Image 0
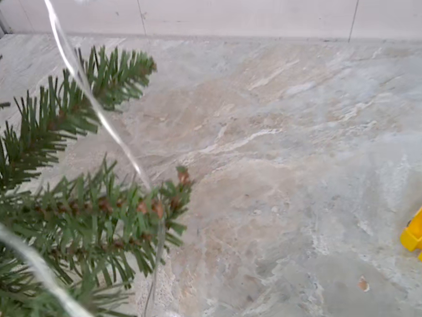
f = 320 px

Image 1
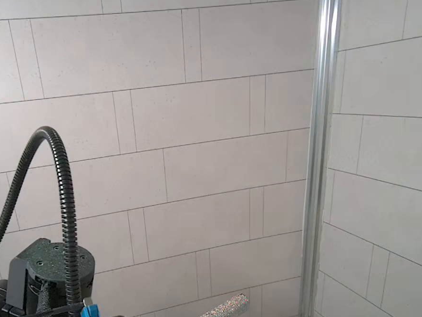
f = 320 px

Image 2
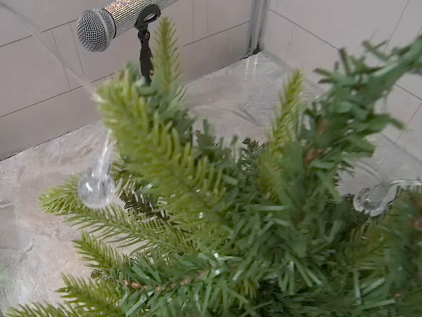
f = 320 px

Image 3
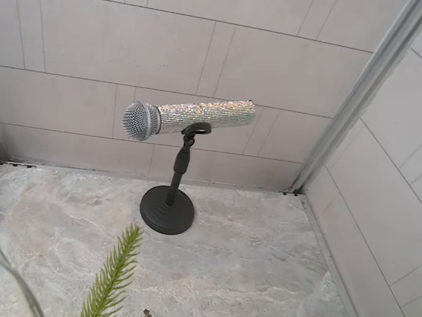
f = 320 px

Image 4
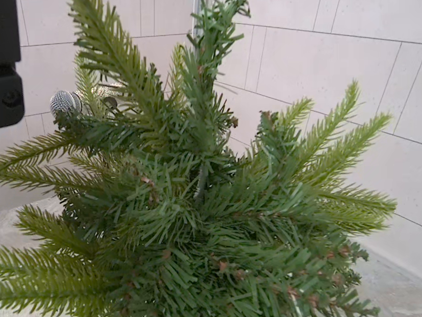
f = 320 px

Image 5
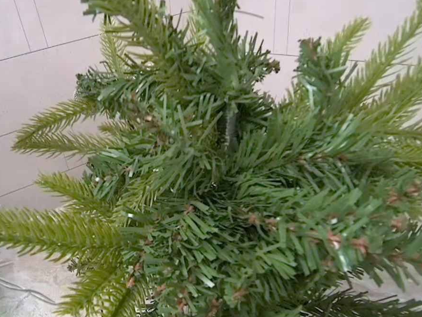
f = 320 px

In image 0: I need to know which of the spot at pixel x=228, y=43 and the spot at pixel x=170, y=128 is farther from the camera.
The spot at pixel x=228, y=43.
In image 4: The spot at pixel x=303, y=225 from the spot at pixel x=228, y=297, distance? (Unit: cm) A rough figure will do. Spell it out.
Seven centimetres.
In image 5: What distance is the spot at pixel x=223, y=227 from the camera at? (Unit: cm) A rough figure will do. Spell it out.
Sixteen centimetres.
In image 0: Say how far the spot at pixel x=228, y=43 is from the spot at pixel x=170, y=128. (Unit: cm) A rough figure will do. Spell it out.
Nineteen centimetres.
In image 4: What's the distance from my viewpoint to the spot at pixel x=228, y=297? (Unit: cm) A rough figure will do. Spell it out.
Seventeen centimetres.
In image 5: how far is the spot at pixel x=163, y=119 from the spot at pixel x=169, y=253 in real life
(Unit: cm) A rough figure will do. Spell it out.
Six centimetres.
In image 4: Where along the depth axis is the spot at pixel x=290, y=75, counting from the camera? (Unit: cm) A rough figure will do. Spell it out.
Seventy-five centimetres.
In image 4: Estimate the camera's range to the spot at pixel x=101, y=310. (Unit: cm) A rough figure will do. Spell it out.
Sixteen centimetres.
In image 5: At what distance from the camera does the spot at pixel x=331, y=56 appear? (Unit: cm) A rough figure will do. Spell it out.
Twenty centimetres.
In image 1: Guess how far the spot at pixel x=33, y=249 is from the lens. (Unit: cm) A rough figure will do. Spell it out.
Twenty-seven centimetres.
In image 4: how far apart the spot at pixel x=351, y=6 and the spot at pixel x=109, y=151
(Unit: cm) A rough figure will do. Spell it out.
Fifty-eight centimetres.
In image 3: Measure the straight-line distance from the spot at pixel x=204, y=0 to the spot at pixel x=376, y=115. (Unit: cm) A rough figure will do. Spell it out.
Thirty-seven centimetres.
